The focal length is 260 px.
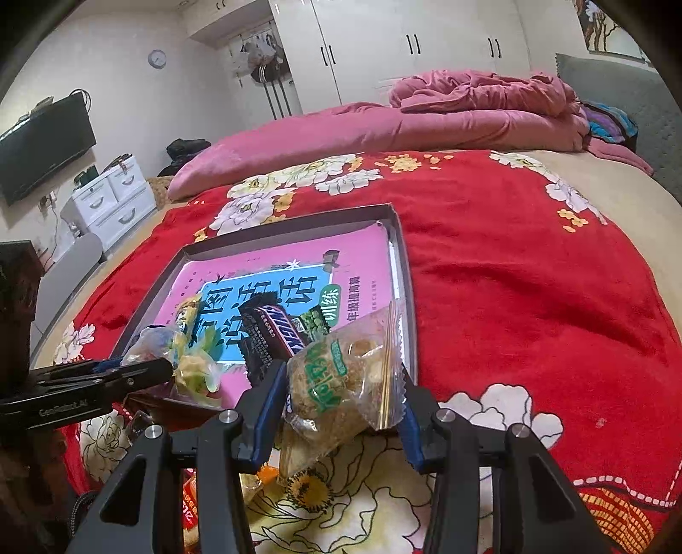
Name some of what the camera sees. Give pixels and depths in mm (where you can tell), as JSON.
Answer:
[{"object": "bed", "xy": [512, 298], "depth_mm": 179}, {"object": "round clock", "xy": [157, 59]}, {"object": "pink quilt", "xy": [482, 107], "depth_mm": 497}, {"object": "white drawer chest", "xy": [113, 200]}, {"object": "television", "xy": [43, 145]}]

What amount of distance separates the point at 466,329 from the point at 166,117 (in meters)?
2.76

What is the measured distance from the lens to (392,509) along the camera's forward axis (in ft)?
0.33

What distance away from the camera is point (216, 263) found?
12.88 inches

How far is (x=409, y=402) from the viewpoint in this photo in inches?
3.27

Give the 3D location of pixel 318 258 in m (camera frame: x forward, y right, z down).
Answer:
(0.278, -0.021, -0.043)

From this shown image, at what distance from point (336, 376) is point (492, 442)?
6.0 cm

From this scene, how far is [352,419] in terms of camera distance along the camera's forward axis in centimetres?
9.0

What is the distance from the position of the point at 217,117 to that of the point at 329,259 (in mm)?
3093

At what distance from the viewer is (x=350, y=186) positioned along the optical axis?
360mm

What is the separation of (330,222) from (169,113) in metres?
2.62

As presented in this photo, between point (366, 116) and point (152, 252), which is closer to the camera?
point (152, 252)

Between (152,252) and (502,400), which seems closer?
(502,400)

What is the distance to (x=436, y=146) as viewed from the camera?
0.53 m

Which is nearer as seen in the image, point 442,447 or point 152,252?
point 442,447

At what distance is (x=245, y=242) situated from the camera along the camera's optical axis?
0.33 meters

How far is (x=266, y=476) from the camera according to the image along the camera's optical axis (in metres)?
0.12

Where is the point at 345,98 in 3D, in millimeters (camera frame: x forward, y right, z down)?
(1975, 74, -1916)
